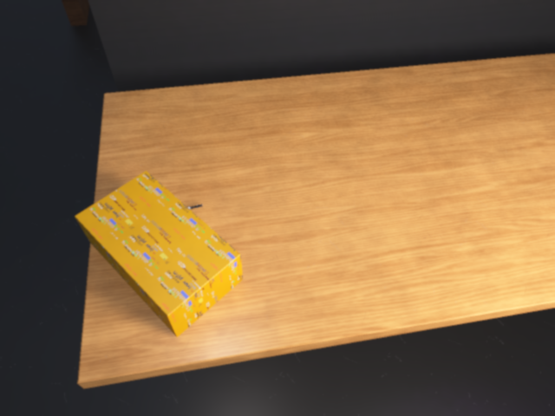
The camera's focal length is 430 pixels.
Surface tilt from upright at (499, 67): 90°
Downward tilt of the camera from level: 53°
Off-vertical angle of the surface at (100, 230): 90°
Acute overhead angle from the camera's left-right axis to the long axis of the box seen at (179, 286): 44°
